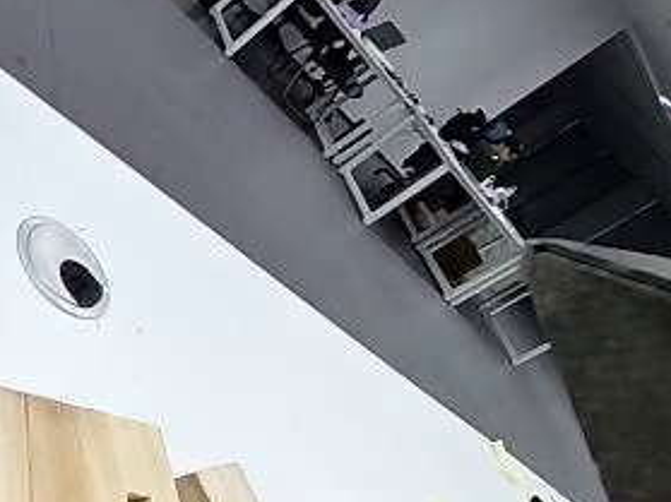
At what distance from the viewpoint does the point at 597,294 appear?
0.080m

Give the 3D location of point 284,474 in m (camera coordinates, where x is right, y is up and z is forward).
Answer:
(-0.028, -0.122, 0.396)

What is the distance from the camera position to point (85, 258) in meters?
0.347

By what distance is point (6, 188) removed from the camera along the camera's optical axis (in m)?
0.324

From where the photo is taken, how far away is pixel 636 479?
0.247ft

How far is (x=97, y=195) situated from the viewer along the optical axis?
393 millimetres

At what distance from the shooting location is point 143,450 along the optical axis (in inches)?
10.22

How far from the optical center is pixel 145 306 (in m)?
0.370

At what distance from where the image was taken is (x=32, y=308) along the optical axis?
29.1 centimetres

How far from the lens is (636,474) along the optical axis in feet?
0.247
